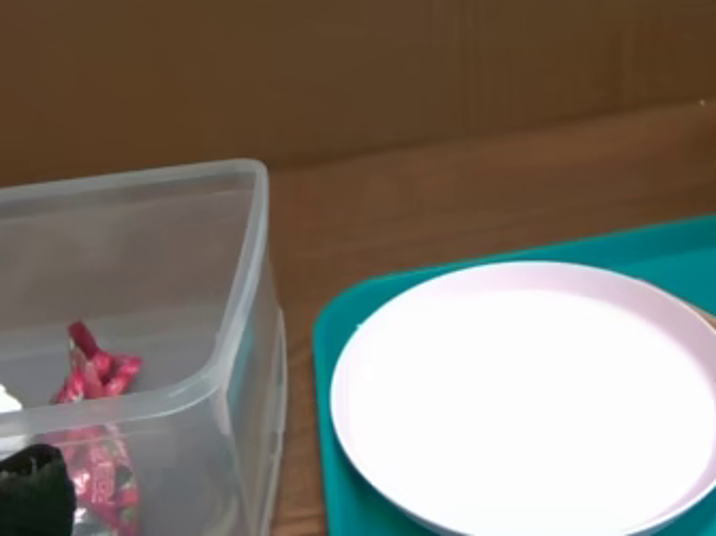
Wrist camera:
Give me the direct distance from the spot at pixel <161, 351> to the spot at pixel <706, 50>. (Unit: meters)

0.534

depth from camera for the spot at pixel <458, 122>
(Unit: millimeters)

617

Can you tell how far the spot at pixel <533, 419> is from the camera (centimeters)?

32.1

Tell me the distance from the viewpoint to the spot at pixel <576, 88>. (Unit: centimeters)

61.0

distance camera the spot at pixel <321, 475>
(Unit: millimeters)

322

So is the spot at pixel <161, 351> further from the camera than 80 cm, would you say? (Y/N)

N

